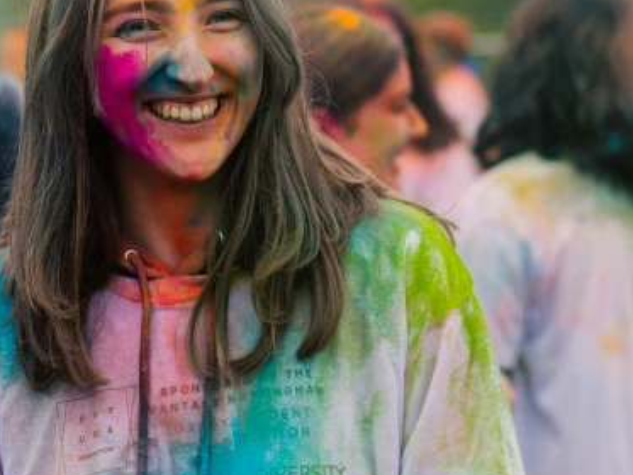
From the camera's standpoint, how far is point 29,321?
2047 millimetres

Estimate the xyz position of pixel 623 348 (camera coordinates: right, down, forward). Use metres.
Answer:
(0.65, 0.24, 3.21)

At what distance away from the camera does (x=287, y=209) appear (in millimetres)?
2097

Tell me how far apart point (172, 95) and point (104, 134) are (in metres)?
0.18

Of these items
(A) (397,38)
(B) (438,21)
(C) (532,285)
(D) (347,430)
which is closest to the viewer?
(D) (347,430)

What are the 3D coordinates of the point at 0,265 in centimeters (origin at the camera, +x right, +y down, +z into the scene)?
(-46, 4, 218)

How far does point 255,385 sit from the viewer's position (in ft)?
6.58

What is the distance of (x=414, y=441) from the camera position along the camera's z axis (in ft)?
6.48

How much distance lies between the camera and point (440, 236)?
2108 millimetres

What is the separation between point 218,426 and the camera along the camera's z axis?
2.00 m

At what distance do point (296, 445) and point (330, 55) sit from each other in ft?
5.00

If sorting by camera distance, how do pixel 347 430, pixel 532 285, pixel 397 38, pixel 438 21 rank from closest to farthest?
1. pixel 347 430
2. pixel 532 285
3. pixel 397 38
4. pixel 438 21

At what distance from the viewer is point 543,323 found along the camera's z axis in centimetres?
323

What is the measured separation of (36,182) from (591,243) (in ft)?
4.74

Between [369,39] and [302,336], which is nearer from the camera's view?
[302,336]

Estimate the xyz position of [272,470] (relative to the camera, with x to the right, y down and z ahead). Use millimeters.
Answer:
(-58, 306, 1965)

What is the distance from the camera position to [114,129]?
7.06ft

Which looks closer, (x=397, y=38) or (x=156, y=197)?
(x=156, y=197)

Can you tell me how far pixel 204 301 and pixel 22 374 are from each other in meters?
0.27

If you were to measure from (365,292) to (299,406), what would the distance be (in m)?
0.18

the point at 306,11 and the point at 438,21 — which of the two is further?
the point at 438,21

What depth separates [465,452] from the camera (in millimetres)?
1978

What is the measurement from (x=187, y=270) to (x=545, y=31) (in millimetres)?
1556
